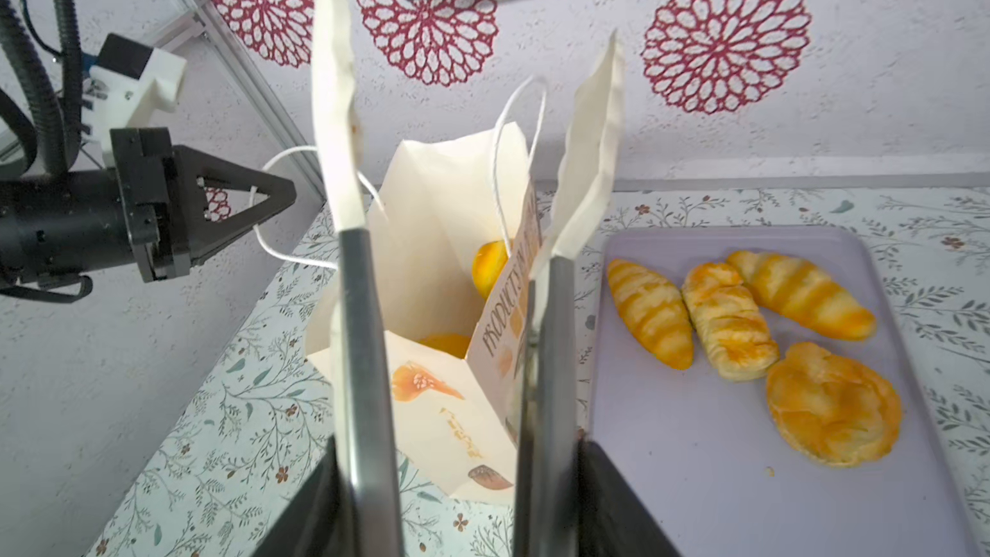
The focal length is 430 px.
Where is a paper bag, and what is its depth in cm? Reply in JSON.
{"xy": [430, 231], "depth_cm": 42.5}
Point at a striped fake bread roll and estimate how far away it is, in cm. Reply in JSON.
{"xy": [790, 285], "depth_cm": 42.8}
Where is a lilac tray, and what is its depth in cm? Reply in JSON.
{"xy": [815, 539], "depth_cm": 33.1}
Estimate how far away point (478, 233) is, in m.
0.432
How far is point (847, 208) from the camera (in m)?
0.502
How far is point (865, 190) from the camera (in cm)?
50.7
